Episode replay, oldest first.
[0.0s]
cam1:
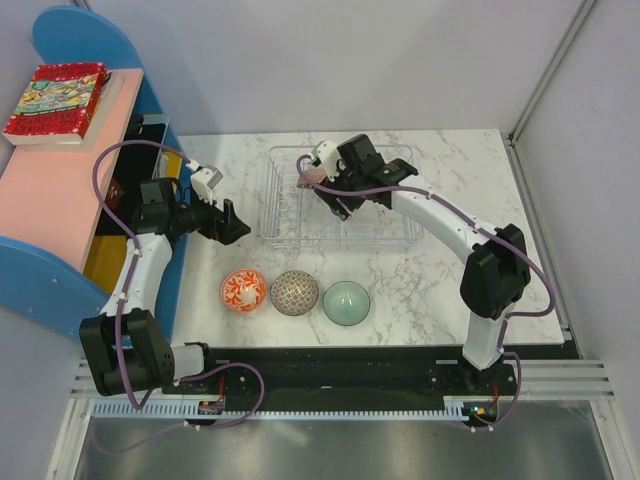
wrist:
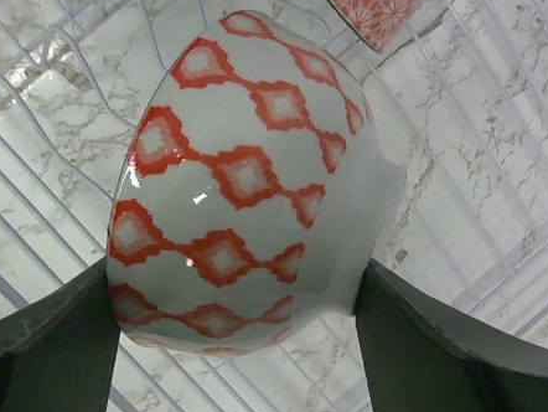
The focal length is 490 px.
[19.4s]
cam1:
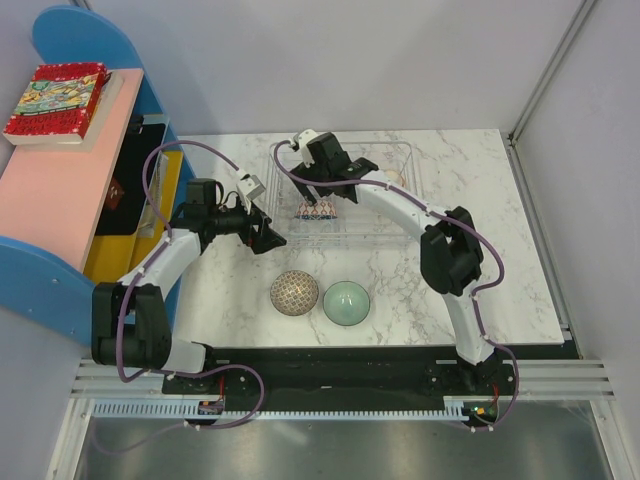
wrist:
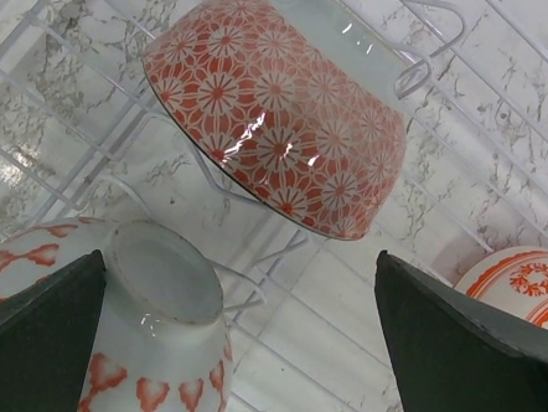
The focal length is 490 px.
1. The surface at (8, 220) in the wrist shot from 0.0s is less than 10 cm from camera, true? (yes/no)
No.
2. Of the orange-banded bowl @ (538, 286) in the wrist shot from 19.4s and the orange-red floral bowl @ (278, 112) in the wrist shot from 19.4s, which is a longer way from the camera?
The farther one is the orange-banded bowl.
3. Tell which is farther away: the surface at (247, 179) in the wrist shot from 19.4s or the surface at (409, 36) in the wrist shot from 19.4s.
the surface at (409, 36) in the wrist shot from 19.4s
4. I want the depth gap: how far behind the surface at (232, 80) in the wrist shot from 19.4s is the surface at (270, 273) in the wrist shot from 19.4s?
Estimated 13.0 cm.
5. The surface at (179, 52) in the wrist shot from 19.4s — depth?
It's 15.9 cm away.
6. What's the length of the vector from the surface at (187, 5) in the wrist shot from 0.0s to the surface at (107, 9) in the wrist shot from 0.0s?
roughly 4.7 cm
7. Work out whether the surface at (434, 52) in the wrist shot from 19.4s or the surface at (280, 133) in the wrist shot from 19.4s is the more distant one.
The farther one is the surface at (434, 52) in the wrist shot from 19.4s.
